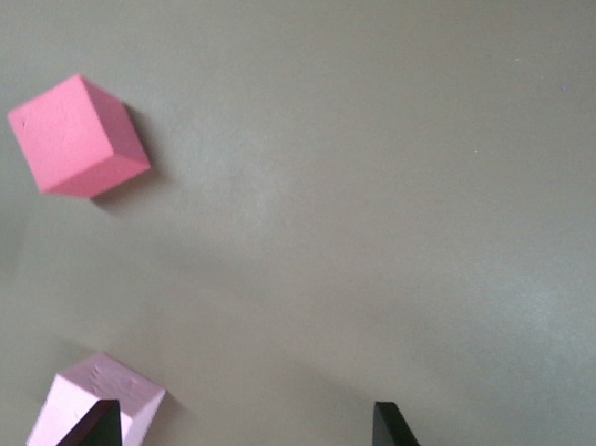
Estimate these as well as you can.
What distance separates the pink block at pixel (74, 132) from the camera?
28.4 cm
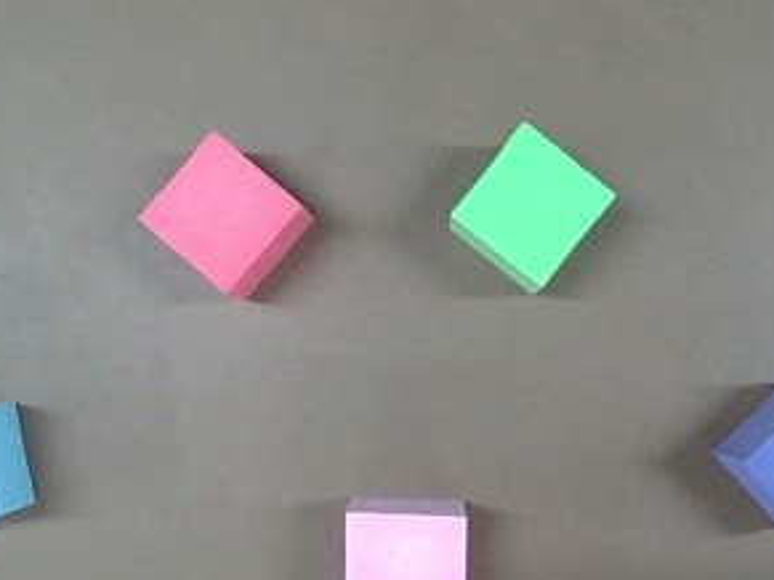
What distance separates the pink block at pixel (227, 216) from the camera?
52.0 cm
